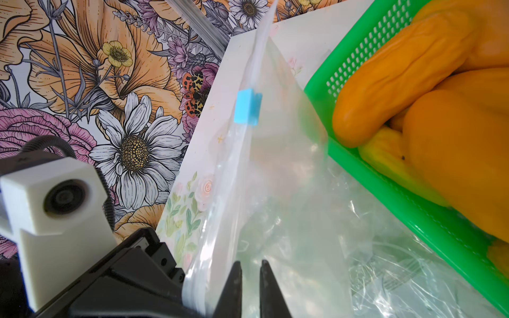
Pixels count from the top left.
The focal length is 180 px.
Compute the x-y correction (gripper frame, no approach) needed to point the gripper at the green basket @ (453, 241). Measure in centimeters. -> 16.3 centimeters right; 2.6 centimeters down.
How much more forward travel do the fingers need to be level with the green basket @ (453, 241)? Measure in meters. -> 0.042 meters.
